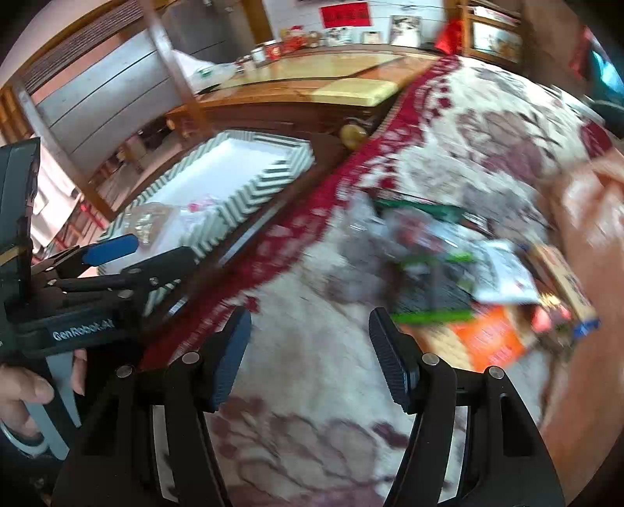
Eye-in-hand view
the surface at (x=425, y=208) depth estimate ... 181 millimeters.
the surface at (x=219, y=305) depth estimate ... 234 millimeters.
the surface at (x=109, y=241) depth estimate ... 158 millimeters.
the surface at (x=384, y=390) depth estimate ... 151 millimeters.
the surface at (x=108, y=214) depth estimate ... 389 millimeters.
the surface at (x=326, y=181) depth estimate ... 319 millimeters.
